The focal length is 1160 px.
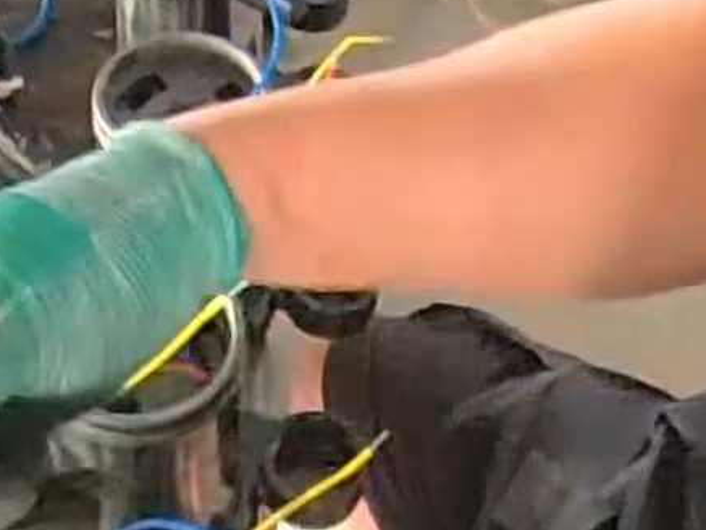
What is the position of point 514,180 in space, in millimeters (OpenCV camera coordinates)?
(51, -28, 375)

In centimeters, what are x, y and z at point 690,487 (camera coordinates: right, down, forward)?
(10.6, 6.9, 38.6)

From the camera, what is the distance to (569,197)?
38.1cm

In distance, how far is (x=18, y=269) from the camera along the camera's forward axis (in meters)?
0.287

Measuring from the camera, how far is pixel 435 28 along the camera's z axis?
2066mm

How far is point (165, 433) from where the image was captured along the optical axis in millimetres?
476

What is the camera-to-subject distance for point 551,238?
15.19 inches

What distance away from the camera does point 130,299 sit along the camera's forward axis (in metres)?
0.305

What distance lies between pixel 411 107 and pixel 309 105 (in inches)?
1.26

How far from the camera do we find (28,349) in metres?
0.285

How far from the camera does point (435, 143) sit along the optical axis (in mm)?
364

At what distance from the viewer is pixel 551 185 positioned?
379 mm

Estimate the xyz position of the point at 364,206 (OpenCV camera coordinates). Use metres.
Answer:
(0.003, -0.019, 0.365)
